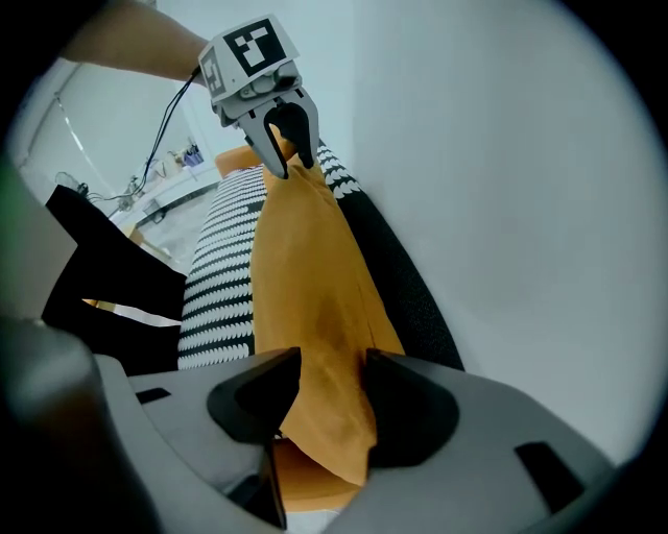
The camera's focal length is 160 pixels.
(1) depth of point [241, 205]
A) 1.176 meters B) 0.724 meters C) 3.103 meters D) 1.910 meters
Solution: B)
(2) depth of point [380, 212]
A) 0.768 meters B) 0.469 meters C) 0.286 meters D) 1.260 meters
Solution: C)
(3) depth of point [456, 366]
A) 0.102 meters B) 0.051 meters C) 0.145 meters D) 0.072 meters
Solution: C)
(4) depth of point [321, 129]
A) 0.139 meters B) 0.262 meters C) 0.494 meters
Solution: C)
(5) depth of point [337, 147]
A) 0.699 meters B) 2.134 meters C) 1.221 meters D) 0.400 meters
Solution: D)
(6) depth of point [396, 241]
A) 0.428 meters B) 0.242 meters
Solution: B)
